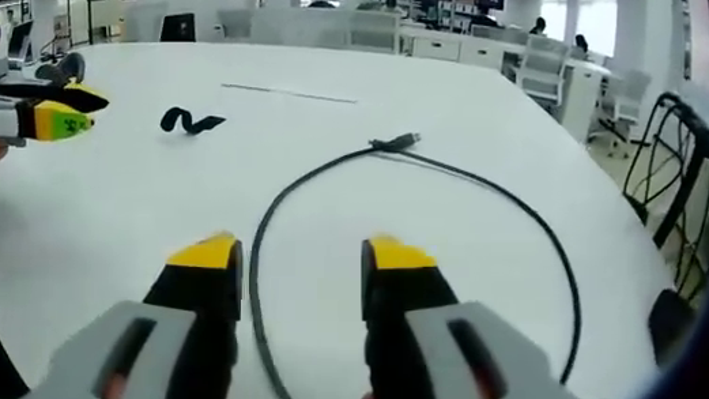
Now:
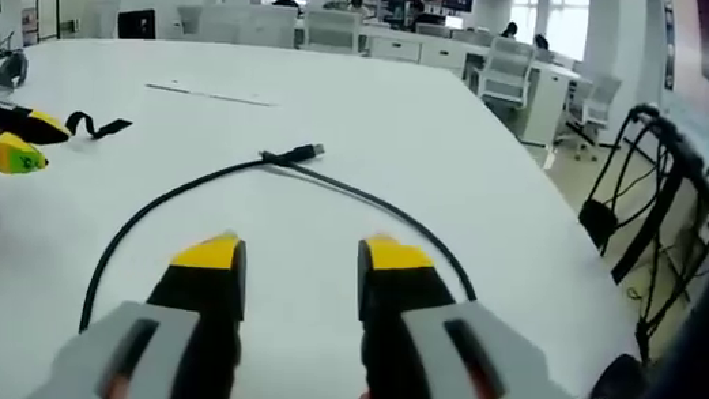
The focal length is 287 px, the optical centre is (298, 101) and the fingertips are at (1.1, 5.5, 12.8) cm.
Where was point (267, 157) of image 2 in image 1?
[376, 144]
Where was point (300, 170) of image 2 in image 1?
[407, 155]
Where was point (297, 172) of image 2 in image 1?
[405, 157]
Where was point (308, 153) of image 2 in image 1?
[408, 141]
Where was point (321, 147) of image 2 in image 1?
[418, 136]
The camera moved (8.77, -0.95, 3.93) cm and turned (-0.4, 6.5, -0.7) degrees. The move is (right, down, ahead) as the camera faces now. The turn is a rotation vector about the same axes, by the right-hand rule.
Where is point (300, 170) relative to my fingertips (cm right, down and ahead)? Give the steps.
In image 1: (407, 155)
Lens distortion: too large to triangulate
Depth ≈ 29.6 cm
Right of the camera ≈ 0.2 cm
Down from the camera ≈ 7.3 cm
Offset = (right, down, depth) - fingertips = (0.2, 7.3, 29.6) - (1.1, 5.5, 12.8) = (-0.9, 1.8, 16.8) cm
Would the fingertips close on that exact spot? no
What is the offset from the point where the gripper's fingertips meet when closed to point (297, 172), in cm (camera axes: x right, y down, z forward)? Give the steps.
In image 1: (405, 157)
Lens distortion: too large to triangulate
Depth ≈ 30.7 cm
Right of the camera = (x - centre x) · depth / focal length = (297 - 298) · 30.7 / 287 = -0.1 cm
Down from the camera = (y - centre y) · depth / focal length = (172 - 101) · 30.7 / 287 = 7.6 cm
Offset = (right, down, depth) - fingertips = (-0.1, 7.6, 30.7) - (1.1, 5.5, 12.8) = (-1.2, 2.1, 17.9) cm
Would the fingertips close on that exact spot? no
